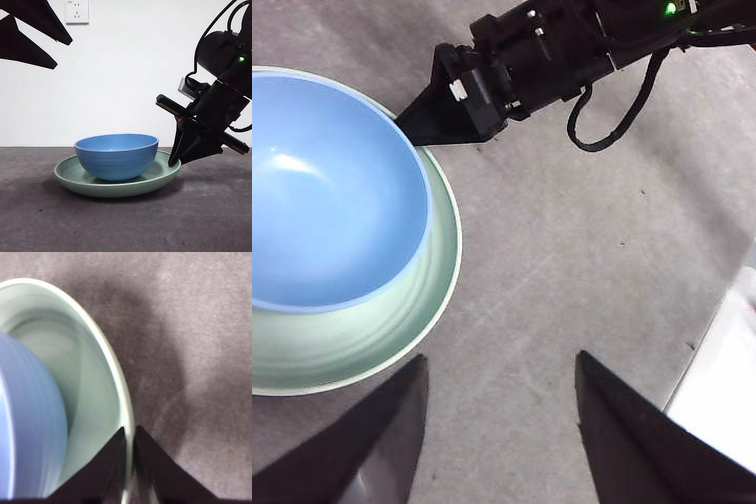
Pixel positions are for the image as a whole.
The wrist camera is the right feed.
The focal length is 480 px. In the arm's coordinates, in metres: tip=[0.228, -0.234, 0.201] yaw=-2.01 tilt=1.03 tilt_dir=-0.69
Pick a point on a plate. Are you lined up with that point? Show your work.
Plate: pixel (317, 352)
Where the gripper would land if lowered straight down: (378, 485)
Offset right in the picture ≈ -0.046 m
Offset up in the picture ≈ 0.056 m
Picture right, in the arm's axes = (cos(yaw), sin(yaw)) = (cos(-2.01), sin(-2.01)) = (-0.425, -0.905)
Picture up, in the arm's axes = (-sin(yaw), cos(yaw)) = (0.905, -0.425)
Move = offset right · picture right + offset up · picture up = -0.046 · (-0.425, -0.905) + 0.056 · (0.905, -0.425) = (0.070, 0.018) m
New position = tip + move = (0.228, -0.234) + (0.070, 0.018) = (0.298, -0.216) m
Distance to move = √(0.070² + 0.018²) = 0.072 m
Lined up (within 0.02 m)? 0.072 ≥ 0.02, so no
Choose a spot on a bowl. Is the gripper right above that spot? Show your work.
Bowl: pixel (285, 188)
Where the gripper would land if lowered straight down: (378, 485)
Offset right in the picture ≈ -0.086 m
Offset up in the picture ≈ 0.150 m
Picture right, in the arm's axes = (cos(yaw), sin(yaw)) = (cos(-2.01), sin(-2.01)) = (-0.425, -0.905)
Picture up, in the arm's axes = (-sin(yaw), cos(yaw)) = (0.905, -0.425)
Move = offset right · picture right + offset up · picture up = -0.086 · (-0.425, -0.905) + 0.150 · (0.905, -0.425) = (0.172, 0.014) m
New position = tip + move = (0.228, -0.234) + (0.172, 0.014) = (0.400, -0.220) m
Distance to move = √(0.172² + 0.014²) = 0.173 m
Lined up (within 0.02 m)? 0.173 ≥ 0.02, so no
